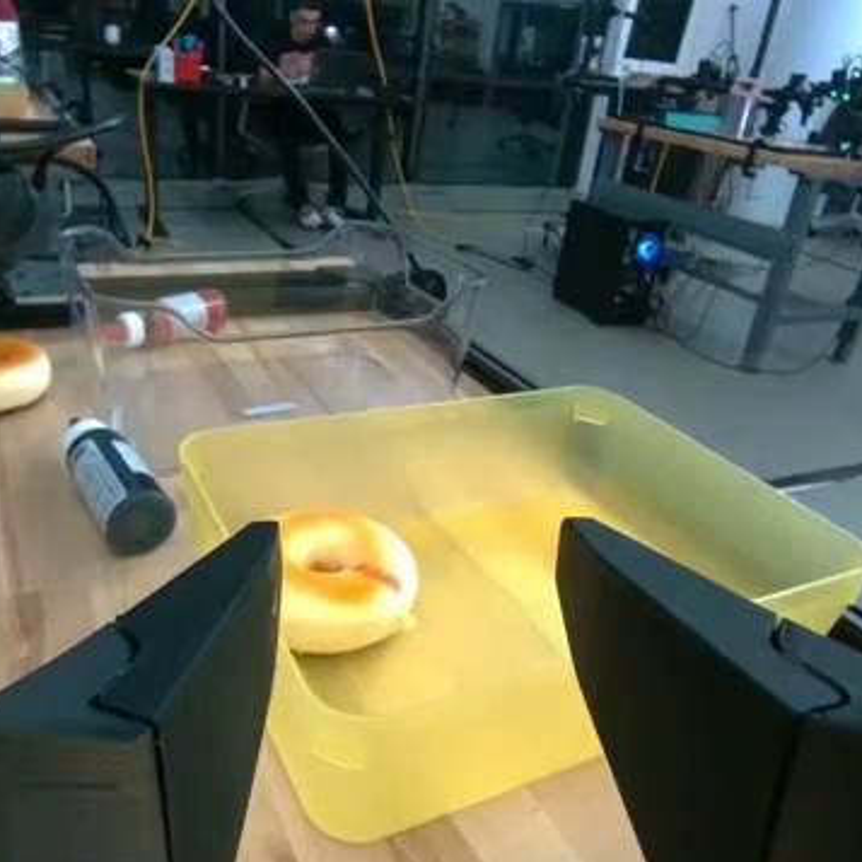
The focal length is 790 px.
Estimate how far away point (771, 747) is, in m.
0.061
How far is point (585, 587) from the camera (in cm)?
9.6
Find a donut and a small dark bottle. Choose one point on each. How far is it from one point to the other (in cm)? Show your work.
Donut: pixel (348, 563), depth ≈ 35.7 cm
Small dark bottle: pixel (129, 503), depth ≈ 37.2 cm
Offset across the image ≈ 10.7 cm
Depth offset = 37.2 - 35.7 = 1.5 cm
Distance = sqrt(offset across the image^2 + depth offset^2) = sqrt(10.7^2 + 1.5^2) = 10.8 cm
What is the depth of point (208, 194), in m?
4.402
